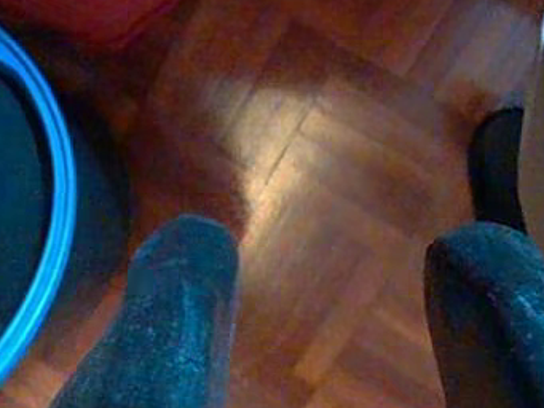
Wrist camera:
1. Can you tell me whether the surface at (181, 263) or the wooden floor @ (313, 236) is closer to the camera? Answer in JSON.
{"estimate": "surface at (181, 263)"}
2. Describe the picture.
Two dark gripper fingers point over a brown wooden parquet floor with a patch of light on it, beside a dark round object with a blue rim.
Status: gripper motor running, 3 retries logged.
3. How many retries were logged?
There were 3 retries logged.
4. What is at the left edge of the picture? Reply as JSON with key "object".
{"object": "dark round container-like object with a bright blue rim"}
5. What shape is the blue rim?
The blue rim is curved, like part of a circle.
